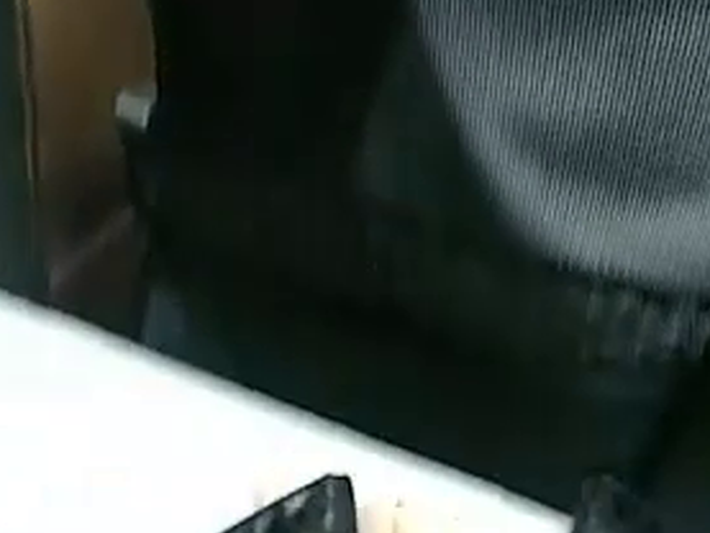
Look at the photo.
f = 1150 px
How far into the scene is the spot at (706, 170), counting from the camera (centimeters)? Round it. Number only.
60
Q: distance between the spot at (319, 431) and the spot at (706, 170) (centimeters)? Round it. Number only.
27
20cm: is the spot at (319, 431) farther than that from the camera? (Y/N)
Y
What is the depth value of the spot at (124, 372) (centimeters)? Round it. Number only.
48
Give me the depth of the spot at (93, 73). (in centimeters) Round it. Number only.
126
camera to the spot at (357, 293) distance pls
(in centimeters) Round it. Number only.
79
